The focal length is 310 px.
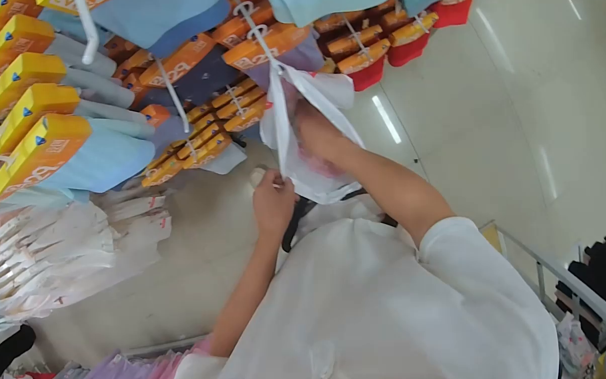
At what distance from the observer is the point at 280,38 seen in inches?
16.38

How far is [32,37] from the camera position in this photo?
0.196 metres

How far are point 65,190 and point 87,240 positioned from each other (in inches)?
16.34

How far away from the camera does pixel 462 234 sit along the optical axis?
0.323 m

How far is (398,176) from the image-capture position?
44.3 cm

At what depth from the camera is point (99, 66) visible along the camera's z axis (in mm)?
311

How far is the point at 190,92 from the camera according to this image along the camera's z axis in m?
0.570

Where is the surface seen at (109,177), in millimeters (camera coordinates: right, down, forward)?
(-245, -12, 337)

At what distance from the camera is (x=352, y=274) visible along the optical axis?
36.2 cm

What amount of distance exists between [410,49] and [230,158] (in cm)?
61.6

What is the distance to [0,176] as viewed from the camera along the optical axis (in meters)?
0.201

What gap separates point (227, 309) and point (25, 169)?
0.361 m

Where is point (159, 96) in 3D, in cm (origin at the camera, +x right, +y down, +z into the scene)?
(-28.1, -18.4, 54.1)

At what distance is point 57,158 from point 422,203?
44.8 centimetres

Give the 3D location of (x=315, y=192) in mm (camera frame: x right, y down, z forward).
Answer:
(25, 6, 601)

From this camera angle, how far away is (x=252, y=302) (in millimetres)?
463
